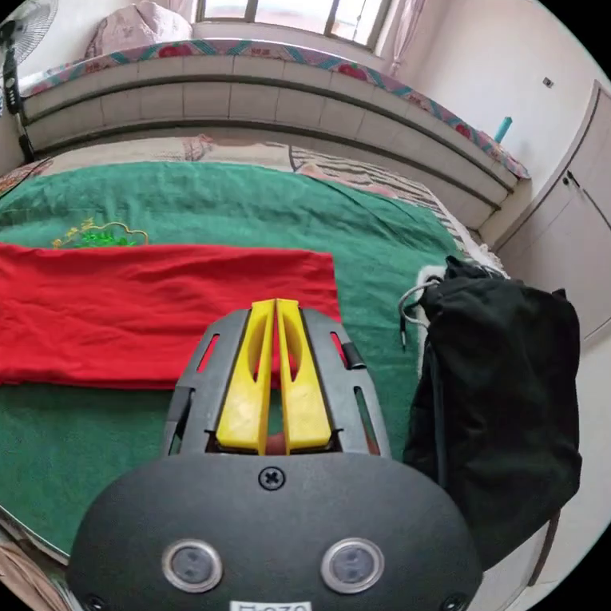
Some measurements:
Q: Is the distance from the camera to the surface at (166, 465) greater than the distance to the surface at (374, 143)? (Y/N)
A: N
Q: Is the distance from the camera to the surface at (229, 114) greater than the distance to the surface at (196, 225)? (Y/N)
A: Y
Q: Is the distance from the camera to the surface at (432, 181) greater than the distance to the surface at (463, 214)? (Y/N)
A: N
